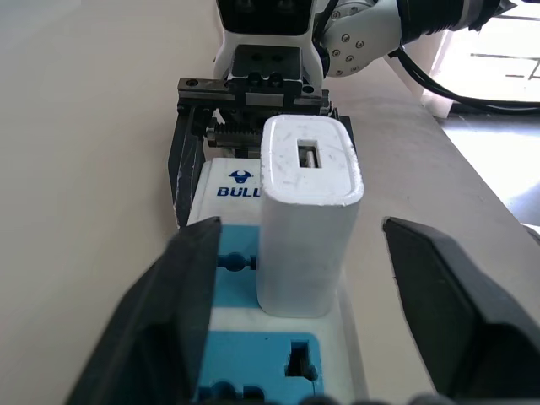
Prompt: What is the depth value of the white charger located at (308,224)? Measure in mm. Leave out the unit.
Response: 83

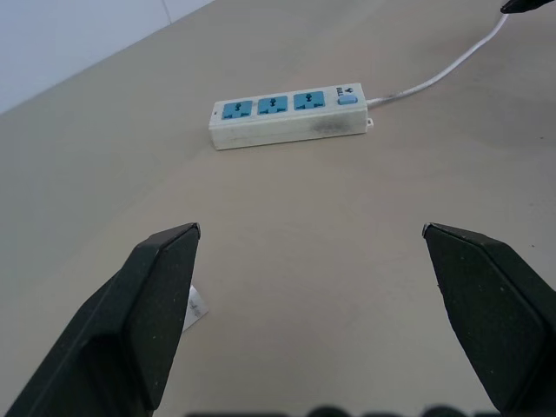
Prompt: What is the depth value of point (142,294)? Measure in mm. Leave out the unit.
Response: 64

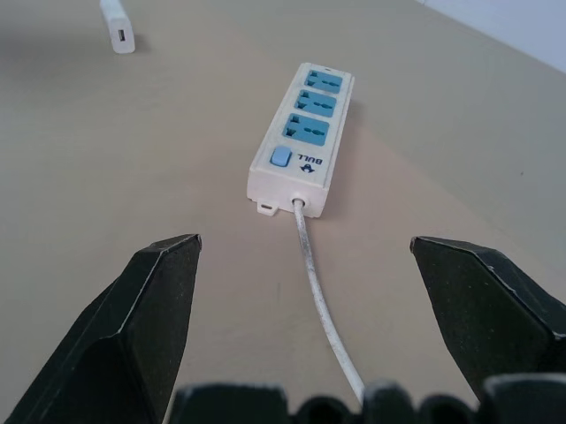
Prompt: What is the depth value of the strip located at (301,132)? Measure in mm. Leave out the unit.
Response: 273

